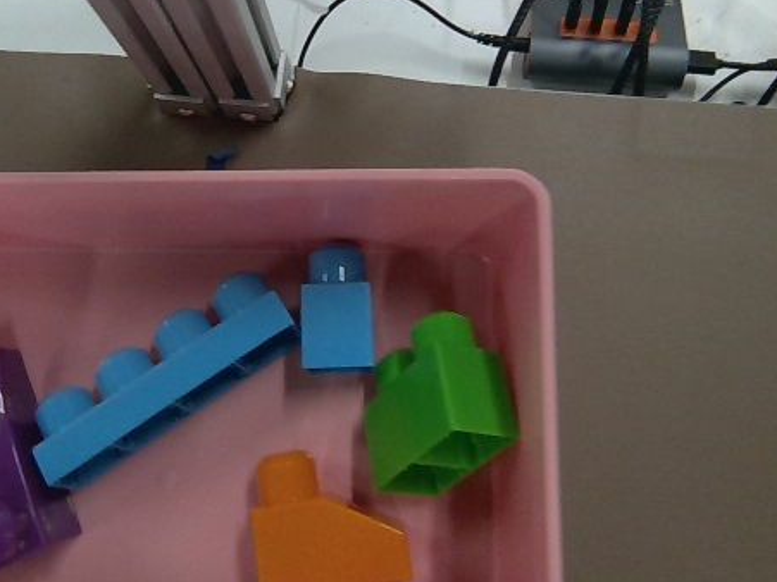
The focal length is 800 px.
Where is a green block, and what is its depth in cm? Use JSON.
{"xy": [441, 415], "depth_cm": 30.2}
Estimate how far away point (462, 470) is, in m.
0.328
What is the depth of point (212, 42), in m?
0.342
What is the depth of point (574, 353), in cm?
37.0
